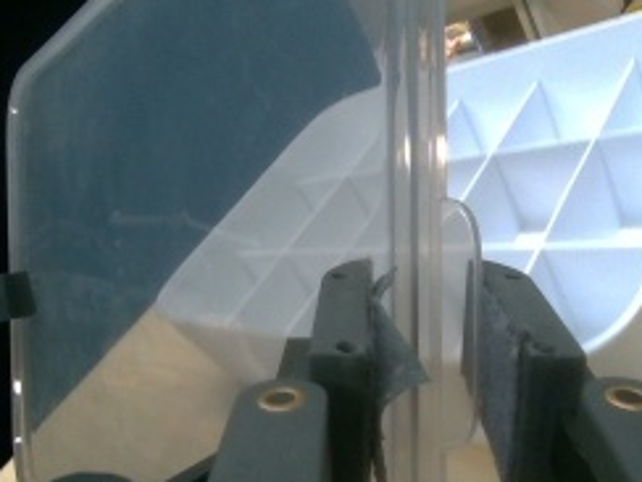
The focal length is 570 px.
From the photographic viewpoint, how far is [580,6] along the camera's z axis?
1584 mm

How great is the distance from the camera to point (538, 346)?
0.071 meters

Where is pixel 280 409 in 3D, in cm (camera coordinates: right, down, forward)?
(-0.5, 2.0, 6.7)

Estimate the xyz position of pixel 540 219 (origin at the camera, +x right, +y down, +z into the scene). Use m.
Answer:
(0.131, -0.012, 0.331)

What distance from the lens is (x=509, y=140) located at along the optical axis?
333 millimetres

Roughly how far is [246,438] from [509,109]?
36.5 centimetres

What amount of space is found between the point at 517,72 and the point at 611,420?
34.8cm

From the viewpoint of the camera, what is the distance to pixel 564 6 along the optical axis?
153.7 centimetres

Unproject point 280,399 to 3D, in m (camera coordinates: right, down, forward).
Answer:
(-0.005, 0.020, 0.071)

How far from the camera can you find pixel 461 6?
5.589ft

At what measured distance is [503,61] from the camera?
37.3cm

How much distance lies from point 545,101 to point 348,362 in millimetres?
337

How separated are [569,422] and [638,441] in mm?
11

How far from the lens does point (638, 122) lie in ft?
1.039

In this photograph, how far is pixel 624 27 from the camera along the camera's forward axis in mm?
312

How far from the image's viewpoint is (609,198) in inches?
11.43
